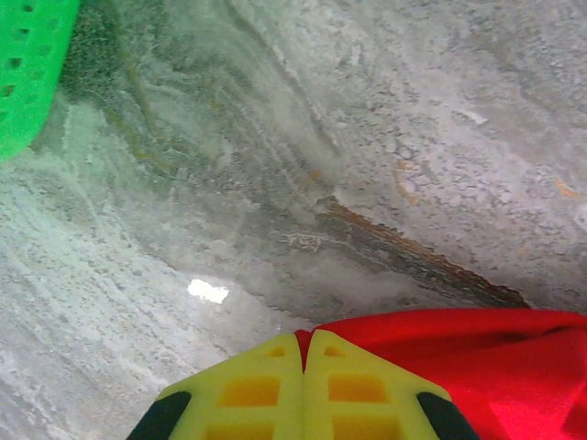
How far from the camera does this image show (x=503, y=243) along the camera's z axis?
0.405 feet

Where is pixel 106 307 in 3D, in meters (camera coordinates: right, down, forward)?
(-0.079, 0.036, 0.147)

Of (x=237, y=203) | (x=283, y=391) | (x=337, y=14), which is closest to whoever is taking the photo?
(x=283, y=391)

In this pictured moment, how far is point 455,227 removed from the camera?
0.123 metres

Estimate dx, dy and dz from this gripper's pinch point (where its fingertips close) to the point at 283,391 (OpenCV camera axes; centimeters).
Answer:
(-0.4, -0.4, -2.9)

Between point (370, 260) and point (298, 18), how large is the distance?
0.083m

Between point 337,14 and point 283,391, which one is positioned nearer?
point 283,391

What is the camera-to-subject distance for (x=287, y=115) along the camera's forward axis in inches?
4.61

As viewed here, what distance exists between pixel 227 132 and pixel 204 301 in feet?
0.217

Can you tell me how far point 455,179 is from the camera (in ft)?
0.388

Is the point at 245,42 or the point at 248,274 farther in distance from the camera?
the point at 248,274

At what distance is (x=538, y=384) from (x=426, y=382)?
74 mm

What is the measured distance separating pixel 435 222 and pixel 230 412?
3.65 inches

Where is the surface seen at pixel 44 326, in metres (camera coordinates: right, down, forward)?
(-0.109, 0.046, 0.154)

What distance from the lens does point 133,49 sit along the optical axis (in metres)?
0.115

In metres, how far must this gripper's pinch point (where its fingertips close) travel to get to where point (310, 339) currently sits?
0.010

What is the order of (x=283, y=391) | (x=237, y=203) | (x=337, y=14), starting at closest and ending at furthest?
(x=283, y=391)
(x=337, y=14)
(x=237, y=203)

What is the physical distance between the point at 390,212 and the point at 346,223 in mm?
16

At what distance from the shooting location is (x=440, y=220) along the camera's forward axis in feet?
0.404

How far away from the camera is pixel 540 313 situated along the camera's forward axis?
0.119 meters

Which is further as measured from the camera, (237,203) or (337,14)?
(237,203)

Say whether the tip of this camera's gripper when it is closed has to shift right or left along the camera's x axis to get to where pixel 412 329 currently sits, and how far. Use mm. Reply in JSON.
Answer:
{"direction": "right", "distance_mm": 37}

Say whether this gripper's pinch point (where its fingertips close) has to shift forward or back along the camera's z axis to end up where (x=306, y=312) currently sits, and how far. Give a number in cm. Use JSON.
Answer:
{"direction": "forward", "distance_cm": 4.6}

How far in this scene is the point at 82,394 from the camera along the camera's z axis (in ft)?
0.537

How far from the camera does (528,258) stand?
12.4cm

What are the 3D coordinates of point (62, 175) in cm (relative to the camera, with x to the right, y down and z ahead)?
(-8.6, -1.7, 13.1)

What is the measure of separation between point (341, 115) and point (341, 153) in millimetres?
12
